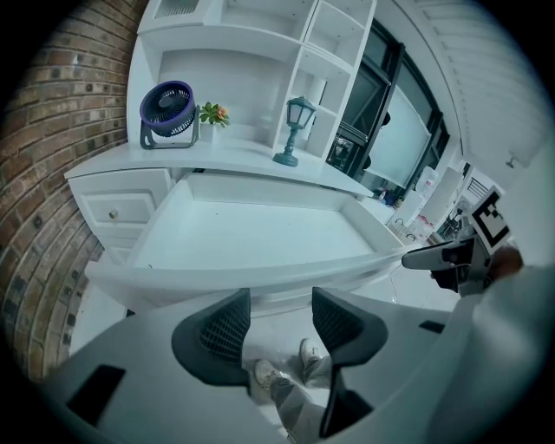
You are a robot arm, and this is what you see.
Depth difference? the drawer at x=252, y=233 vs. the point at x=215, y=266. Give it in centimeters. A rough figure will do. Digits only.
7

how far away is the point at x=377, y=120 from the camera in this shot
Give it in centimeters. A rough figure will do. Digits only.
101

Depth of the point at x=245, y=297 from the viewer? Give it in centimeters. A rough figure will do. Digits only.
9

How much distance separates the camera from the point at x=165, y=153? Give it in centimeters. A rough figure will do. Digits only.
23

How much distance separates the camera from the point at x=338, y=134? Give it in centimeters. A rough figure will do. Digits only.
111

